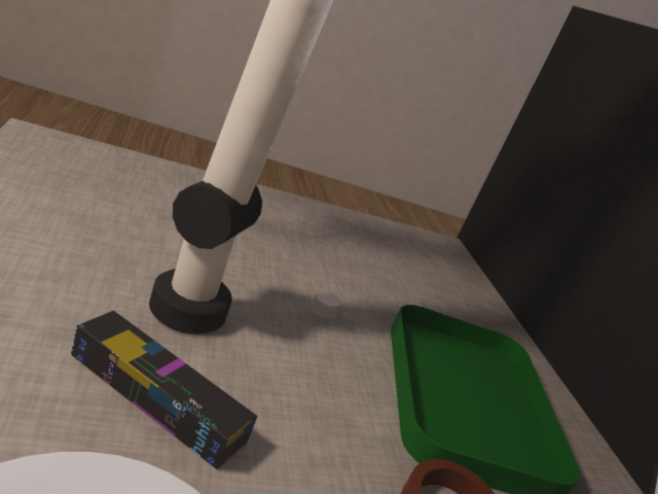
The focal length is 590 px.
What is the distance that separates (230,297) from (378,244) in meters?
0.438

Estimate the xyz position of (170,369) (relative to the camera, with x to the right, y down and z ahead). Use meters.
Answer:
(-0.148, 0.115, 0.558)

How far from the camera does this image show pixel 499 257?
3.631ft

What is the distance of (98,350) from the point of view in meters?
0.563

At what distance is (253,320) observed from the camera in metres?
0.740

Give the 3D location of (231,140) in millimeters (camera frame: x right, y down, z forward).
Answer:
(-96, -105, 590)

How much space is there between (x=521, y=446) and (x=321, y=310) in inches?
11.90

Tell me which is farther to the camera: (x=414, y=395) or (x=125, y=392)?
(x=414, y=395)

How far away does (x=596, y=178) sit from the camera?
906 millimetres

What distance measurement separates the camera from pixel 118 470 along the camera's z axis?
0.475 meters

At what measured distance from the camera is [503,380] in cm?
81.6

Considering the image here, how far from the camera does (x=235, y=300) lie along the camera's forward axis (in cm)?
76.6

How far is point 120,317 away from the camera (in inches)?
23.59

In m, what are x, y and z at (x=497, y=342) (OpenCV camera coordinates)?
(0.253, 0.143, 0.876)

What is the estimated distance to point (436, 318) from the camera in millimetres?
862

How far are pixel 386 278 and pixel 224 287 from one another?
1.108 feet

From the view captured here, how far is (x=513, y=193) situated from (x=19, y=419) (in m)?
0.894

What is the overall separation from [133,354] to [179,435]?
0.088 m

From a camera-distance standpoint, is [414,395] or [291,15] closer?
[291,15]

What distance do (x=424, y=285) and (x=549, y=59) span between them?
50.1 cm
